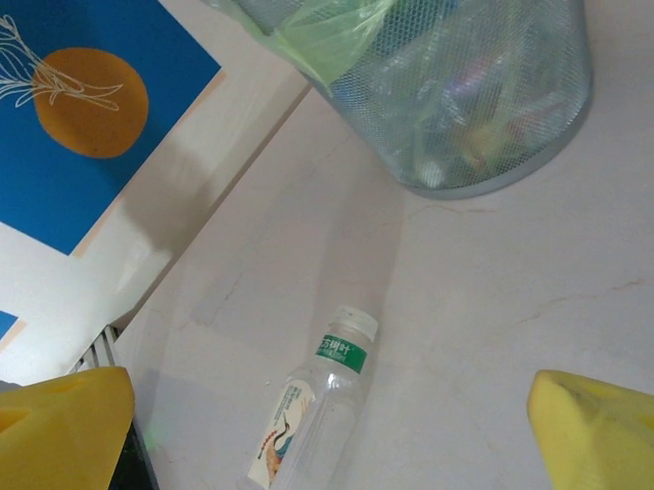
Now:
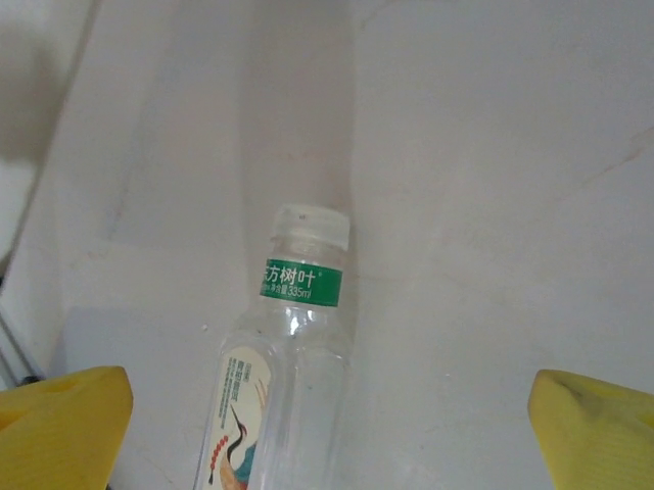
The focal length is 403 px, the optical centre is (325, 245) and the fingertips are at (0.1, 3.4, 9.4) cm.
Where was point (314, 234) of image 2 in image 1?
[355, 325]
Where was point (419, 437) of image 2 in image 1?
[394, 470]
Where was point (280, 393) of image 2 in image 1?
[314, 409]
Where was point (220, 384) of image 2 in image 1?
[279, 399]
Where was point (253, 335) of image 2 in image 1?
[307, 373]
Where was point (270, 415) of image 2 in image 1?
[305, 421]
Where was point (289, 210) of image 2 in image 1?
[344, 309]
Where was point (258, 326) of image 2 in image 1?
[311, 368]
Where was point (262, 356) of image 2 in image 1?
[309, 385]
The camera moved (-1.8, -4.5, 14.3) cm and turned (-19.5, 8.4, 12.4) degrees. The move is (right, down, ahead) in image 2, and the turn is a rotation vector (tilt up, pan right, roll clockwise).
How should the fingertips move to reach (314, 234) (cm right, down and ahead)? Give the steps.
Match in image 1: (355, 325)
Lens distortion: small
Without the rotation = (355, 325) rotated by (19.5, -8.4, -12.4) degrees = (297, 185)
Parallax in y = 185 - 234 = -49 px
Pixels from centre = 185 - 245 = -60 px
Depth = (focal length * move down - pixels from centre * move ahead) / parallax = (403 * (-4.5) - (-60) * 14.3) / (-49) = (-1813.5 - (-858)) / (-49) = -955.5 / (-49) = 19.5 cm
Right of the camera = (x - centre x) * depth / focal length = (314 - 325) * 19.5 / 403 = -0.5 cm
Down from the camera = (y - centre y) * depth / focal length = (234 - 245) * 19.5 / 403 = -0.5 cm
Offset = (right, down, depth) - fingertips = (-0.5, -0.5, 19.5) - (0.1, 3.4, 9.4) = (-0.6, -3.9, 10.1) cm
If I closed now, would that point be between the fingertips? no
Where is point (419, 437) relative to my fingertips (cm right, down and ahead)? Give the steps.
Match in image 1: (394, 470)
Lens distortion: small
Without the rotation = (394, 470) rotated by (19.5, -8.4, -12.4) degrees = (357, 301)
Parallax in y = 301 - 437 = -136 px
Pixels from centre = 301 - 245 = 56 px
Depth = (focal length * move down - pixels from centre * move ahead) / parallax = (403 * (-4.5) - 56 * 14.3) / (-136) = (-1813.5 - 800.8) / (-136) = -2614.3 / (-136) = 19.2 cm
Right of the camera ~ 4.5 cm
Down from the camera ~ 9.3 cm
Offset = (right, down, depth) - fingertips = (4.5, 9.3, 19.2) - (0.1, 3.4, 9.4) = (4.4, 5.9, 9.8) cm
If I closed now, would that point be between the fingertips? no
